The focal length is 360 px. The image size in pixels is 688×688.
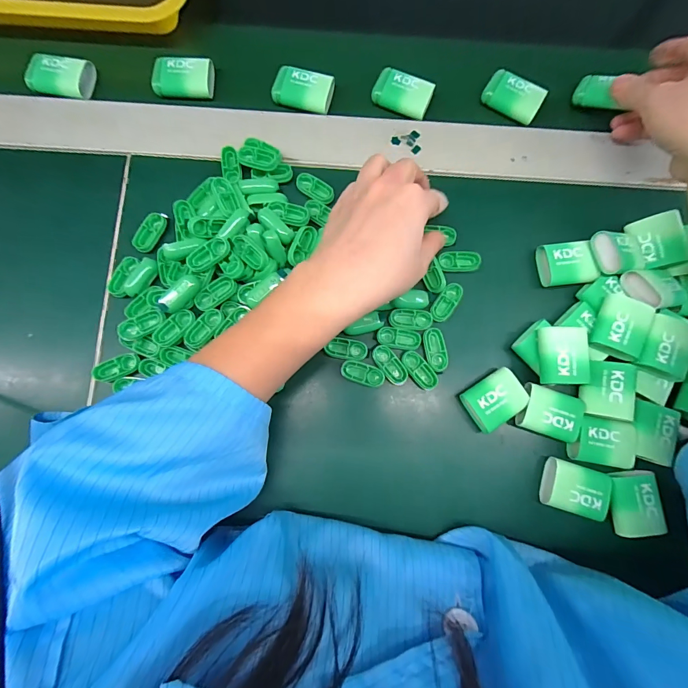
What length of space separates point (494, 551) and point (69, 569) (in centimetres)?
23.5

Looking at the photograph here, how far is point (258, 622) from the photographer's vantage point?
0.563 ft

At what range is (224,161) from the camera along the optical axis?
11.81 inches

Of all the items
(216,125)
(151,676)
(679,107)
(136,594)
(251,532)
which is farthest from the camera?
(216,125)

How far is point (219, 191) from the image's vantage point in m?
0.280

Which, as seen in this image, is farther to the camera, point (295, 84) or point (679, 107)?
point (295, 84)

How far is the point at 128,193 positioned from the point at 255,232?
12.4 cm

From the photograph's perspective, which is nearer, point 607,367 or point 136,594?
point 136,594

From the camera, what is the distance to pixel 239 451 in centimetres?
22.2

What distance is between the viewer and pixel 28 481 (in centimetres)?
16.2

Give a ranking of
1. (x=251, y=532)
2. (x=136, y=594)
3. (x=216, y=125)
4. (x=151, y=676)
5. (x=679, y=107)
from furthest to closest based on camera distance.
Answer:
1. (x=216, y=125)
2. (x=679, y=107)
3. (x=251, y=532)
4. (x=136, y=594)
5. (x=151, y=676)

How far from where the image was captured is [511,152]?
31.8 centimetres

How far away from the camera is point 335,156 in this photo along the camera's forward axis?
1.023ft

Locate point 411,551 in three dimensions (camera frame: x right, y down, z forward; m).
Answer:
(0.045, 0.139, 0.240)

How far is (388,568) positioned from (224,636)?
11.0 centimetres

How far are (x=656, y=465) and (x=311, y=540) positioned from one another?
0.256 m

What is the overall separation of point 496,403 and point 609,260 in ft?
0.469

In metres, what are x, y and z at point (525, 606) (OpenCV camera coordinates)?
(0.100, 0.145, 0.198)

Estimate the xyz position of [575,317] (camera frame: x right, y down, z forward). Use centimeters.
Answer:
(18.2, -2.1, 28.1)

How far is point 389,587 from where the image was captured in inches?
8.80

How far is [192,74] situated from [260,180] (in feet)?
0.387

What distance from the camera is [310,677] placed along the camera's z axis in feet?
0.563
